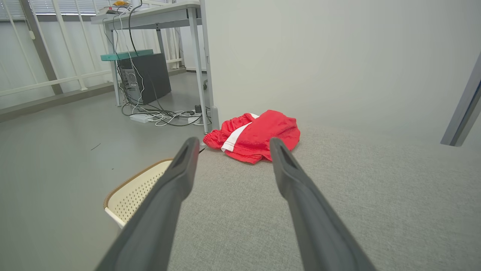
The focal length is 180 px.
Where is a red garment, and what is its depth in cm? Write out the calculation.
Position in the image: (246, 133)
Edges: (207, 145), (299, 130)
Span in pixels = √((299 - 207)² + (145 - 130)²) = 93 px
Physical span ≈ 20.6 cm
Depth = focal length × physical span / span in pixels = 180 × 20.6 / 93 = 39.9 cm
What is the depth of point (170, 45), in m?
3.37
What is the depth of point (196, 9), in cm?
99.3
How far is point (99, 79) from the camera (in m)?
2.41
